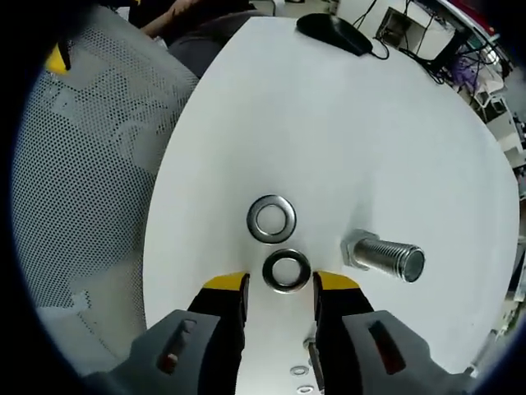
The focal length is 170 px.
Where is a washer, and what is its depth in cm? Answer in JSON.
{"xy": [267, 201], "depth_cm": 13.5}
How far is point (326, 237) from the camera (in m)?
0.131
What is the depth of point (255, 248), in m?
0.131
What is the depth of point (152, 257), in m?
0.131
